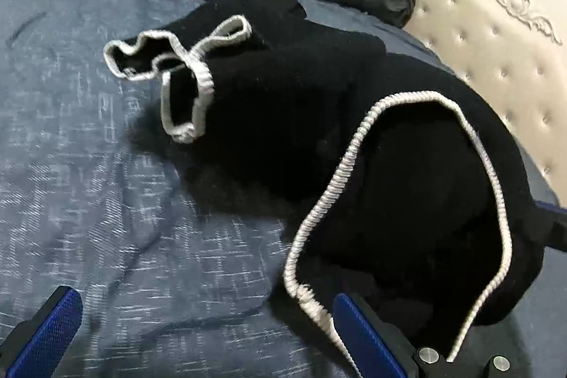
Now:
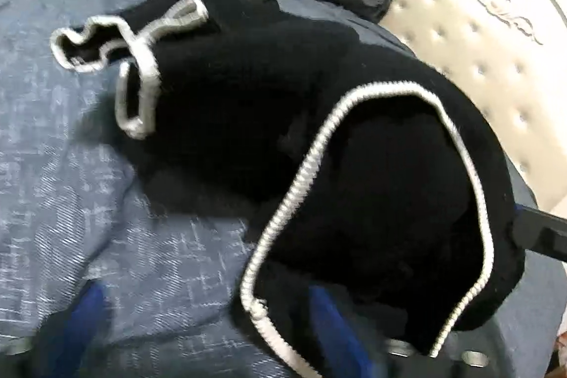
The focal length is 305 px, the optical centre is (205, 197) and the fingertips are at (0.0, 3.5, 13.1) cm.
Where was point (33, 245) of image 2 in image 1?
[86, 240]
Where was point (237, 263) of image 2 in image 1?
[276, 260]
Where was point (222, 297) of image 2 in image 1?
[263, 290]
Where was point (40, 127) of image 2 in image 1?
[88, 132]
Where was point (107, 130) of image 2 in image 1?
[151, 134]
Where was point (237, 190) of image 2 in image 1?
[277, 191]
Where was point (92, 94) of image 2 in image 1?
[135, 100]
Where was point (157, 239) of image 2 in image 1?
[202, 236]
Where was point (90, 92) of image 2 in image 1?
[132, 98]
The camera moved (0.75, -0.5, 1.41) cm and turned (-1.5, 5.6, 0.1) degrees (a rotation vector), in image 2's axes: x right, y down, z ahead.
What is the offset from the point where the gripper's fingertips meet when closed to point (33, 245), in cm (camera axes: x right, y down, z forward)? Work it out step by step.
Match in image 1: (86, 240)
Lens distortion: too large to triangulate
Depth ≈ 14.0 cm
Right of the camera ≈ -9.0 cm
Down from the camera ≈ 2.5 cm
Offset = (right, down, depth) − fingertips = (-9.0, 2.5, 14.0) − (0.0, 3.5, 13.1) = (-9.0, -1.0, 0.9) cm
Between the fingers? no
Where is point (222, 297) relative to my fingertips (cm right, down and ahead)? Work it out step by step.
Match in image 1: (263, 290)
Lens distortion: small
Without the rotation = (263, 290) rotated by (1.5, -5.6, -0.1) degrees = (232, 280)
Disparity in y = 280 − 297 = -17 px
Pixels from centre = 280 − 197 = 83 px
Depth = (focal length × move down − pixels from centre × move ahead) ÷ disparity = (305 × (-0.5) − 83 × 1.41) ÷ (-17) = (-152.5 − 117.03) ÷ (-17) = -269.53 ÷ (-17) = 15.9 cm
Right of the camera ≈ 0.9 cm
Down from the camera ≈ 5.4 cm
Offset = (right, down, depth) − fingertips = (0.9, 5.4, 15.9) − (0.0, 3.5, 13.1) = (0.9, 1.9, 2.8) cm
Between the fingers? no
